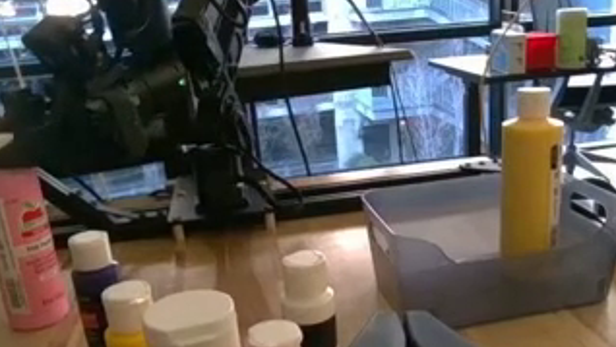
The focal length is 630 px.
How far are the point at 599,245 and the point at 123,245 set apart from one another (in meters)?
0.517

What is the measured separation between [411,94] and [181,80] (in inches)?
115.40

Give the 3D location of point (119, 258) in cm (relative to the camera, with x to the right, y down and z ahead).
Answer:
(-20.5, 9.4, 70.0)

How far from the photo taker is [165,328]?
0.587 feet

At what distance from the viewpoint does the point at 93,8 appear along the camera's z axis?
59.5 centimetres

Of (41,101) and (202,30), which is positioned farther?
(202,30)

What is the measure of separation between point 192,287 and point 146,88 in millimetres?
190

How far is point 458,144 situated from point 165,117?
9.915 ft

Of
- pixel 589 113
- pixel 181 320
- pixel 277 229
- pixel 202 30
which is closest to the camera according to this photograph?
pixel 181 320

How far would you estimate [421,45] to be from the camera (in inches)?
140.64

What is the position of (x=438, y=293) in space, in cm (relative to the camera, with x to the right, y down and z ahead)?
(10.0, 9.2, 46.9)

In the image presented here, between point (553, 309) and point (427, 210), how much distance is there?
17.5 cm

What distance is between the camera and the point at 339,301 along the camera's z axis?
54.6cm

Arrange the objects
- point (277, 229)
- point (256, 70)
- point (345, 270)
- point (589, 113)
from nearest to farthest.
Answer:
point (345, 270) → point (277, 229) → point (256, 70) → point (589, 113)

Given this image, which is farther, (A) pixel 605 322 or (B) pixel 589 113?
(B) pixel 589 113

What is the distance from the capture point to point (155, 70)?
24.01 inches

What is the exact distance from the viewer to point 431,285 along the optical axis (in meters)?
0.467

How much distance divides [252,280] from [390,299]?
0.497ft

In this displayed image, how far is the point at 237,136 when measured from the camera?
2.466 ft

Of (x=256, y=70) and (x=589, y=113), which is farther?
(x=589, y=113)

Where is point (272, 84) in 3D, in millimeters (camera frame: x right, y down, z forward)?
(-63, -162, 1194)

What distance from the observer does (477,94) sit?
2.638 m

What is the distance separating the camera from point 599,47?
2.635 m
